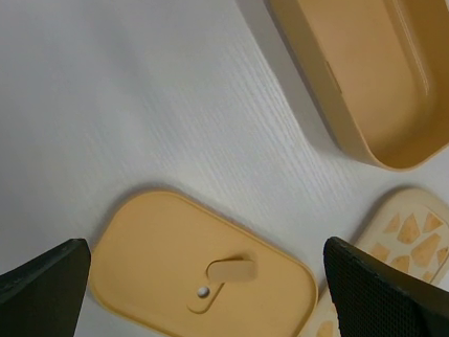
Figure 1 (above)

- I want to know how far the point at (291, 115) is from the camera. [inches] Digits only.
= 12.6
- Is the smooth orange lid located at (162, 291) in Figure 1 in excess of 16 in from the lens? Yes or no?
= no
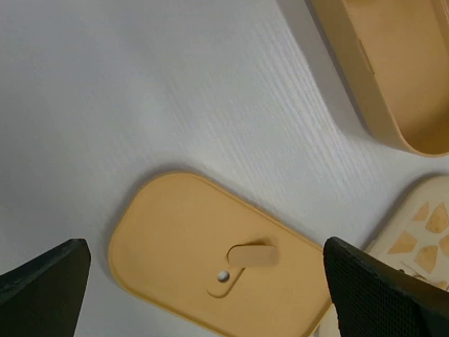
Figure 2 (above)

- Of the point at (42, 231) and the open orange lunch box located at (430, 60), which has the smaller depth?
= point at (42, 231)
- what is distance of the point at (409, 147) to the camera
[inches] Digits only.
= 11.4
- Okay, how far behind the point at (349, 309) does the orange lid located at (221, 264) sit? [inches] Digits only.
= 7.3
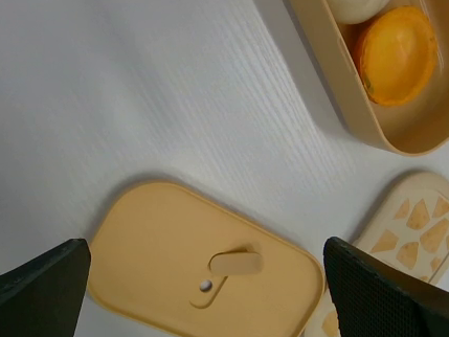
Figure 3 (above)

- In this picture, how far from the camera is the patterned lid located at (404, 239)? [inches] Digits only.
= 13.8
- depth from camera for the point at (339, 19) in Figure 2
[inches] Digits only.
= 10.7
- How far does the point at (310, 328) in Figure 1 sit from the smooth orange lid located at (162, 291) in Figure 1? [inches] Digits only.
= 5.4
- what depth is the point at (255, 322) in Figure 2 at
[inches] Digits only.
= 12.9
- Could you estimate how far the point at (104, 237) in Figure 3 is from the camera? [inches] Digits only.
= 10.4
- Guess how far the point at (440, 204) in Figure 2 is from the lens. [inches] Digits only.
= 13.8
